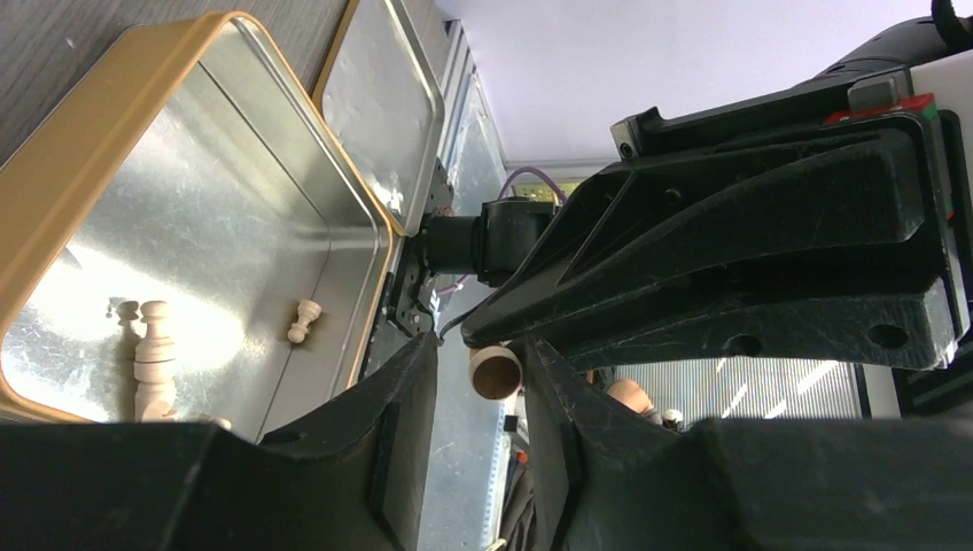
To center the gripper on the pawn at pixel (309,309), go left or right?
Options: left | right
left
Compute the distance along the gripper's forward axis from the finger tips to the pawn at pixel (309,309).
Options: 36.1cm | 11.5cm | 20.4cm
11.5cm
